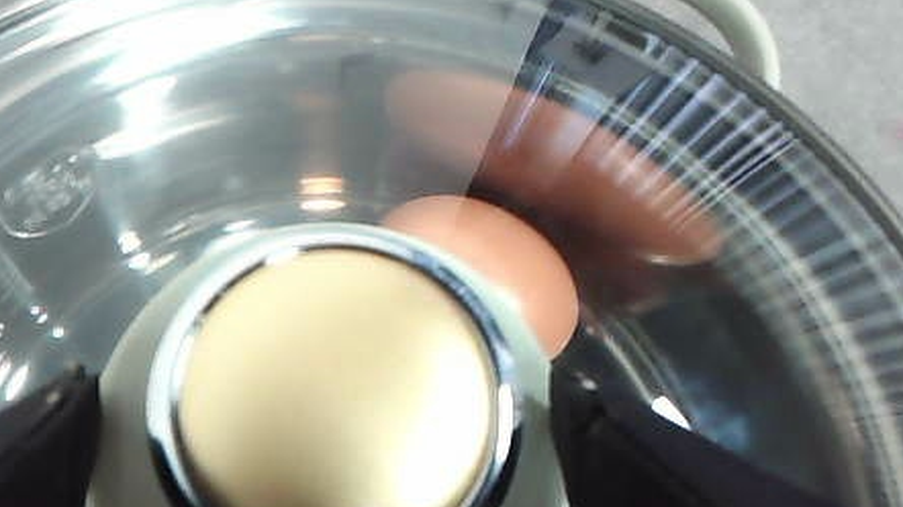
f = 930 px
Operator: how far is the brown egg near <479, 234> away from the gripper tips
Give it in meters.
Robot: 0.115 meters
